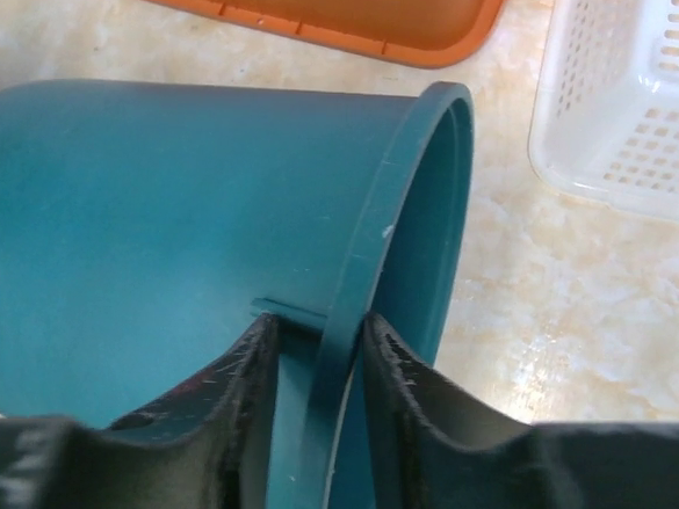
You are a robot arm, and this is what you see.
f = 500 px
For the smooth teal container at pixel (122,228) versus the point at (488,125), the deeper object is the point at (488,125).
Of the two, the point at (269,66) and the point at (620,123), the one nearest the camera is the point at (620,123).
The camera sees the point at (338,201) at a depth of fifteen centimetres.
